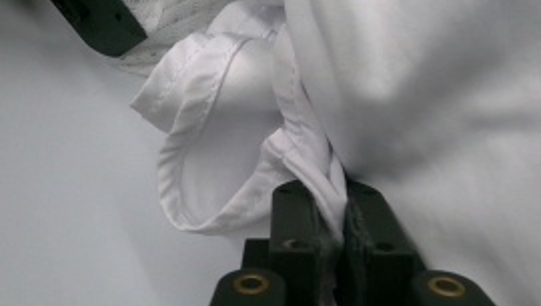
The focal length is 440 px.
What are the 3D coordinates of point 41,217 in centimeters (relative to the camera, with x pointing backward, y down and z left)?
(-15.0, 2.2, 7.9)

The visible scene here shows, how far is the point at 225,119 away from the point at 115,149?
2.86 inches

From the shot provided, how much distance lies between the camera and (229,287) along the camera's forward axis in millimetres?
67

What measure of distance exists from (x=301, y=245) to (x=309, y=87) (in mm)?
35

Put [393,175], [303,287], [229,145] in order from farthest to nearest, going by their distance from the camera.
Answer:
[229,145], [393,175], [303,287]

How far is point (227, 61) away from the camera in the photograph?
0.103 meters

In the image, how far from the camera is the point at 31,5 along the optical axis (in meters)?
0.220

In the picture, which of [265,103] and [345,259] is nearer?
[345,259]

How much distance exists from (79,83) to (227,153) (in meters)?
0.102

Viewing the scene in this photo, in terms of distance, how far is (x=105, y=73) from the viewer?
0.614ft

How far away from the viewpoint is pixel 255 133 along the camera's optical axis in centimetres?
11.3

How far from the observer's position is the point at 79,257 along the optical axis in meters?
0.140

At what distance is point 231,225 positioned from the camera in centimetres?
11.5

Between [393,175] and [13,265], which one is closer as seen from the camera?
[393,175]

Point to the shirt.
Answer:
(495, 93)

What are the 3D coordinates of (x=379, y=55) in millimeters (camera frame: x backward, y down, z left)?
(-84, -19, -21)

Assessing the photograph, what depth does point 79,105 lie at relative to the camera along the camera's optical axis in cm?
17.8

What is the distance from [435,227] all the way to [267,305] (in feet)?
0.148
